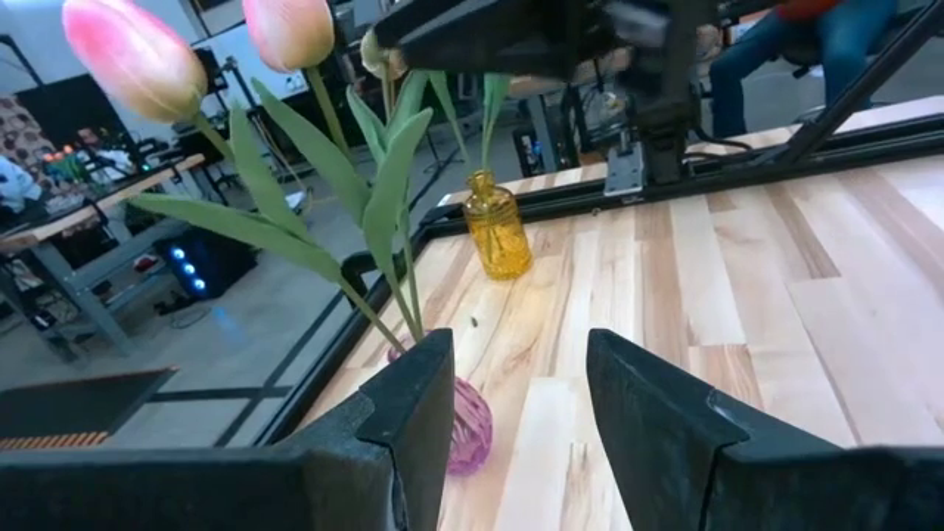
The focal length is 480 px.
[request] Which side of the yellow vase @ (x=490, y=208), left or right from the camera's view, can a gripper come in from sideways with no risk of bumping the green leaf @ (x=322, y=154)?
[reply] right
[request] With the camera held level facing north, which way from centre lies the green leaf, east or west?
[reply] west
[request] If they were exactly equal in size, which would fill more of the frame: the green leaf or the yellow vase @ (x=490, y=208)?
[reply] the green leaf
